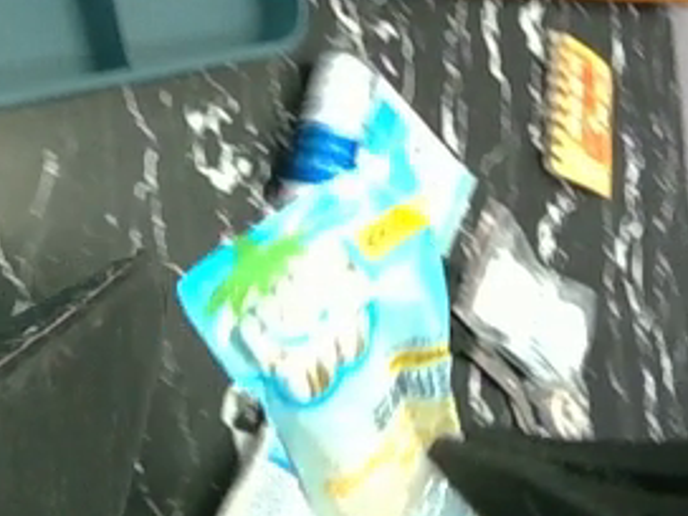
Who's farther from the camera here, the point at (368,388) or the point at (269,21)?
Looks like the point at (269,21).

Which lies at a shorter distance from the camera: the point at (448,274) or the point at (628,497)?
Looks like the point at (628,497).

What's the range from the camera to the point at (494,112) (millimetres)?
The depth is 646 mm.

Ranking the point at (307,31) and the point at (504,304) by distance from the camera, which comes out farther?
The more distant is the point at (504,304).

